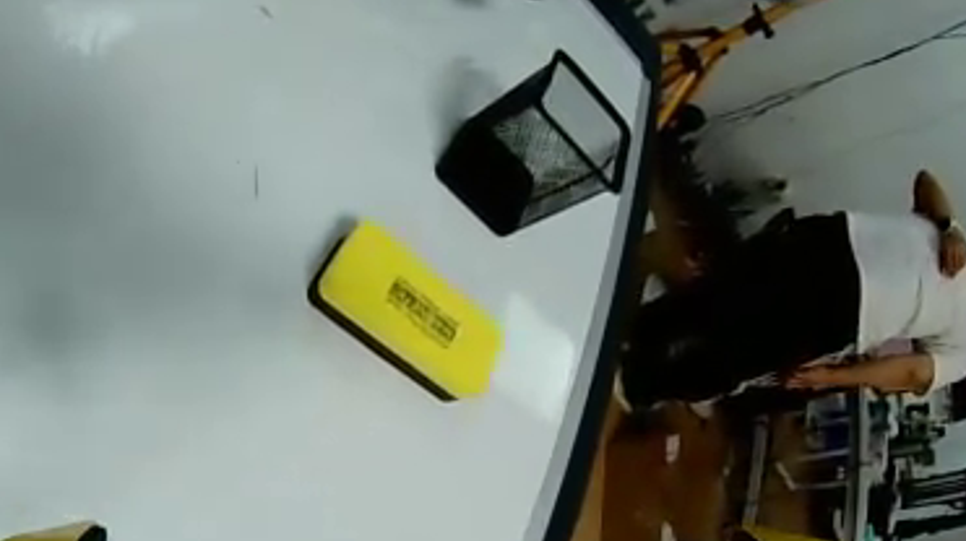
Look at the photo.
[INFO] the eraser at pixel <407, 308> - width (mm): 55
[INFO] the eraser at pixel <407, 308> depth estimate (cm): 29
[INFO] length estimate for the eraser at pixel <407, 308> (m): 0.11
